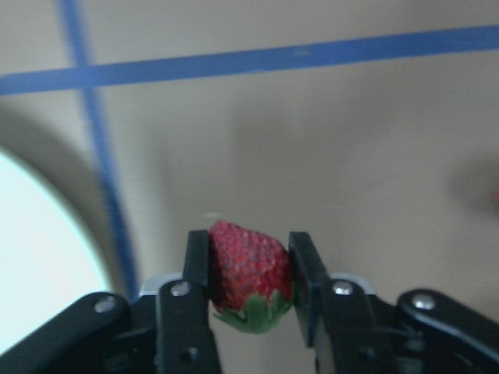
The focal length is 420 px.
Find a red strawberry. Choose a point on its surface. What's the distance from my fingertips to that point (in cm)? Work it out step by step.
Where the fingertips would meet: pixel (250, 259), depth ≈ 15.9 cm
Red strawberry: pixel (249, 270), depth ≈ 13.6 cm
Ahead = object depth − fingertip depth = 13.6 − 15.9 = -2.3 cm
Right of the fingertips ≈ -0.2 cm
Down from the fingertips ≈ -0.2 cm
Total distance = √(ahead² + right² + down²) = √((-2.3)² + (-0.2)² + (-0.2)²) = 2.3 cm
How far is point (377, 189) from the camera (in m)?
0.195
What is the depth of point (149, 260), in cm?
21.9
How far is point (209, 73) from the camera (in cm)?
18.7
